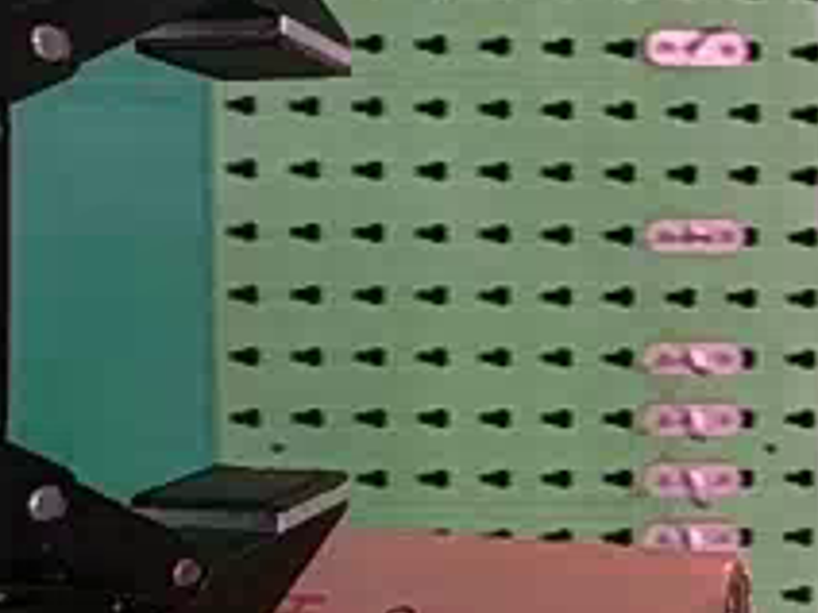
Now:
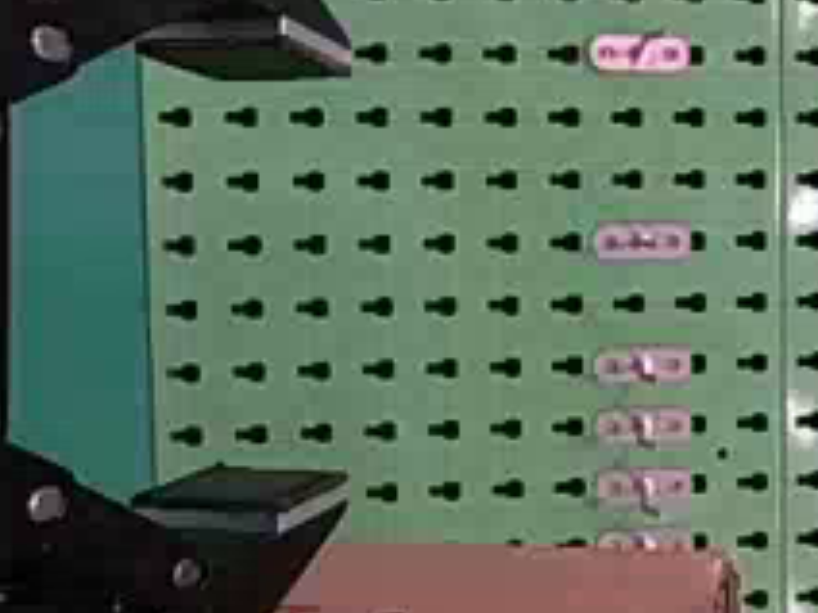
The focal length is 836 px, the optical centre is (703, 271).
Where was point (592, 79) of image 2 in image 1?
[649, 73]
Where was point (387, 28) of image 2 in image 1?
[448, 21]
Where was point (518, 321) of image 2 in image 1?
[571, 313]
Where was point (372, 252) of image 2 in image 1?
[429, 241]
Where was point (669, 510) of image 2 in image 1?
[716, 503]
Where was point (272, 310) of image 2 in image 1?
[331, 296]
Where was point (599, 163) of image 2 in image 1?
[655, 158]
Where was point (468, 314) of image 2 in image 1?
[522, 304]
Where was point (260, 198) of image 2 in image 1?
[321, 186]
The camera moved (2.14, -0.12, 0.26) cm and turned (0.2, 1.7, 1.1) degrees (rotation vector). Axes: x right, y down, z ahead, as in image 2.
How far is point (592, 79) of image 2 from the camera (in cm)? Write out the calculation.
Match in image 1: (649, 73)
Lens distortion: small
With the camera's turn undone = (649, 73) rotated by (-0.2, -1.7, -1.1) degrees = (620, 77)
Shift in x = 620 − 592 = 28 px
Pixels from centre = 620 − 703 = -83 px
Depth = (focal length × move right − pixels from centre × move ahead) / shift = (836 × 2.14 − (-83) × 0.26) / 28 = (1789.04 − (-21.58)) / 28 = 1810.62 / 28 = 64.7 cm
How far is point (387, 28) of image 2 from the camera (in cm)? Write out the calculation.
Match in image 1: (448, 21)
Lens distortion: small
With the camera's turn undone = (448, 21) rotated by (-0.2, -1.7, -1.1) degrees = (416, 27)
Shift in x = 416 − 387 = 29 px
Pixels from centre = 416 − 703 = -287 px
Depth = (focal length × move right − pixels from centre × move ahead) / shift = (836 × 2.14 − (-287) × 0.26) / 29 = (1789.04 − (-74.62)) / 29 = 1863.66 / 29 = 64.3 cm
